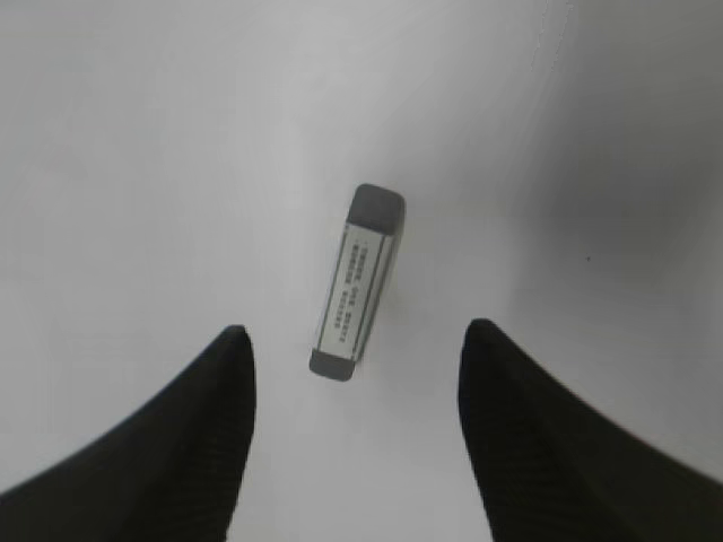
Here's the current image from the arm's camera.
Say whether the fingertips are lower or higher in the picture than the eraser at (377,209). lower
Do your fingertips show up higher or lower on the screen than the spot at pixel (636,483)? higher
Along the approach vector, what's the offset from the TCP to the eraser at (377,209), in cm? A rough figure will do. 6
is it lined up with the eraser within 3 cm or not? yes
